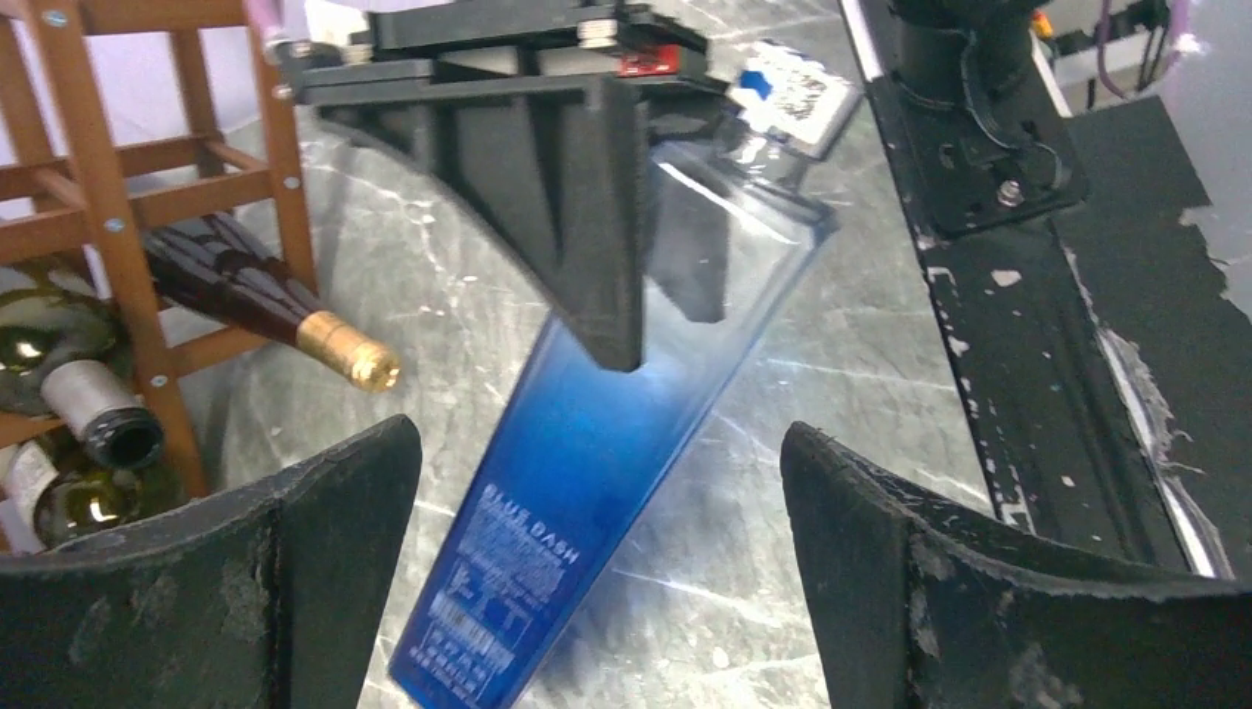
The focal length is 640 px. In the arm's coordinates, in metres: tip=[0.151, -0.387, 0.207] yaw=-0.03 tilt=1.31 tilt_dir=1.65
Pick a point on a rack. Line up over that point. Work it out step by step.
Rack: pixel (104, 177)
Where the gripper would land: (765, 537)
Offset right in the image ≈ -0.312 m
Offset up in the image ≈ 0.181 m
Image right, in the arm's axes = (cos(yaw), sin(yaw)) = (cos(-0.03), sin(-0.03)) = (1.000, -0.030)
Image up, in the arm's axes = (-sin(yaw), cos(yaw)) = (0.030, 1.000)
Move = offset right × image right + offset up × image up = -0.312 × (1.000, -0.030) + 0.181 × (0.030, 1.000) = (-0.307, 0.190) m
New position = tip + move = (0.151, -0.387) + (-0.307, 0.190) = (-0.156, -0.197) m
Length of the move = √((-0.307)² + 0.190²) = 0.361 m
Lined up to begin with (within 0.02 m)? 0.361 ≥ 0.02, so no
